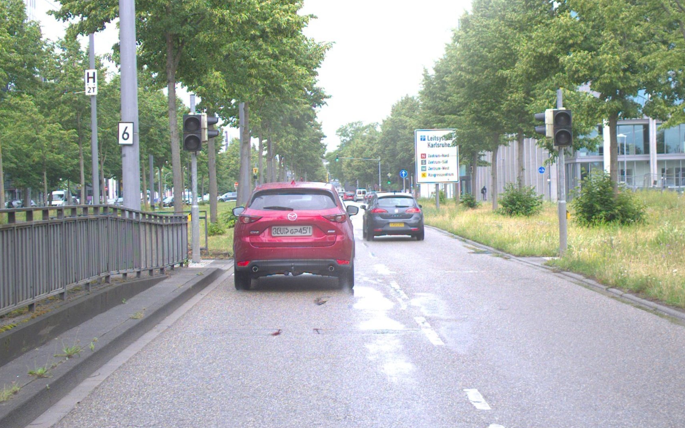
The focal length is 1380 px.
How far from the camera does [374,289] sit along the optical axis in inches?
824

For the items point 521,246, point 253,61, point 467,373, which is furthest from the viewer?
point 253,61

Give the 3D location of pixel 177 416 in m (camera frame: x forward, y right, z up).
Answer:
(9.34, -1.12, -1.36)

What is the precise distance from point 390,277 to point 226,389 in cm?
1344

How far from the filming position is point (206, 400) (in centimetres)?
1000

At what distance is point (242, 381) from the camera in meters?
11.0

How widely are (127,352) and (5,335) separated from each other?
198 cm

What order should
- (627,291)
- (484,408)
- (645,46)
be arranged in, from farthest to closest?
1. (645,46)
2. (627,291)
3. (484,408)

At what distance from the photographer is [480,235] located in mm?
41811

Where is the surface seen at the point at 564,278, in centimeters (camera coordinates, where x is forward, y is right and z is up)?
(2331, 375, -108)

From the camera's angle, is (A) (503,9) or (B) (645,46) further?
(A) (503,9)

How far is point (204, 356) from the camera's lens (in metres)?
12.8

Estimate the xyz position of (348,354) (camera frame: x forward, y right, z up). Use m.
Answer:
(12.74, 0.06, -1.29)

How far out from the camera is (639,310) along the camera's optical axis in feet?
57.1

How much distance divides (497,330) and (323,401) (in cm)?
514

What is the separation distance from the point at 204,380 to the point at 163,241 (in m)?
10.3

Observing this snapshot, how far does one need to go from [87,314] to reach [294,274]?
258 inches

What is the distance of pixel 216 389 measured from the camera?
34.5 ft

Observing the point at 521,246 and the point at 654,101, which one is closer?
the point at 521,246

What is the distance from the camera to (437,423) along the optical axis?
30.0ft

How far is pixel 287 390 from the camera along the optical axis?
1057 centimetres

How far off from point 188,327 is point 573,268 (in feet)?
35.6

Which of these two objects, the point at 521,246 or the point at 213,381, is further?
the point at 521,246
